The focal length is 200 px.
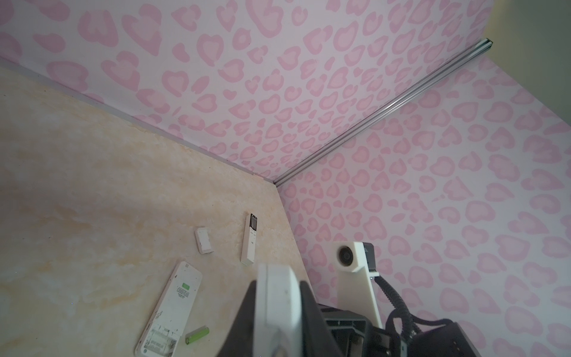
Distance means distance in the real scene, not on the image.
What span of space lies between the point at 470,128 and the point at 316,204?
2.038 ft

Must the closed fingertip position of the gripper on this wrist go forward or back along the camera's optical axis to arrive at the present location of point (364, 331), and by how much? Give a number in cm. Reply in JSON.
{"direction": "forward", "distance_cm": 9.5}

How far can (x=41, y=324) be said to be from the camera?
0.226m

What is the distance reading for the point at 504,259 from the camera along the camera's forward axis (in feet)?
1.983

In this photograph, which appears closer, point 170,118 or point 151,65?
point 151,65

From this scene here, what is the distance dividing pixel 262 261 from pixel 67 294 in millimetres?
433

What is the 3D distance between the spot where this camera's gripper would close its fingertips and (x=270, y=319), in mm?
31

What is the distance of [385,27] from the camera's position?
558 mm

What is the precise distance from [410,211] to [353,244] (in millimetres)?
665

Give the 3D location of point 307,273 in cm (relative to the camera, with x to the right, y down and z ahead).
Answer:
(12.8, 39.7, 88.7)

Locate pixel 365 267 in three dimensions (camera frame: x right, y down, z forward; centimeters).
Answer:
(9.9, 9.4, 22.6)

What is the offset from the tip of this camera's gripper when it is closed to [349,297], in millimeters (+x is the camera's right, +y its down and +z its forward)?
(83, 77, 136)

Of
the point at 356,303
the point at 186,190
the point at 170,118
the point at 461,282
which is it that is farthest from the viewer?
the point at 461,282

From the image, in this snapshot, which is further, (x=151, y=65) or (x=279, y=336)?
(x=151, y=65)

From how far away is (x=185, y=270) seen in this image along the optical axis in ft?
1.241

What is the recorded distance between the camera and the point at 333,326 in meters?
0.183

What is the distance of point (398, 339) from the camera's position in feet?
0.593

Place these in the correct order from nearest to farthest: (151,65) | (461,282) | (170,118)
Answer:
(151,65) < (170,118) < (461,282)

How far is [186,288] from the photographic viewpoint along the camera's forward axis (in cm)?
36.5

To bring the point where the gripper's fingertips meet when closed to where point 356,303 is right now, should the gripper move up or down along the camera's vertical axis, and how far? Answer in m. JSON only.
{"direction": "down", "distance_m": 0.080}

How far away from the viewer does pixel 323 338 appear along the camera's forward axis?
0.202 ft

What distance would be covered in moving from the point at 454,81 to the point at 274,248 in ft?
2.929

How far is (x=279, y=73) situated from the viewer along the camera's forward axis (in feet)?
1.809

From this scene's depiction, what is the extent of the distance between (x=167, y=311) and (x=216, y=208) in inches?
10.41

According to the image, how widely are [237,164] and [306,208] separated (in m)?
0.382

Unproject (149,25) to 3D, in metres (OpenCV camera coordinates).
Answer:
(-0.238, -0.266, 0.371)

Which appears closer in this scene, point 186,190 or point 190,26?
point 190,26
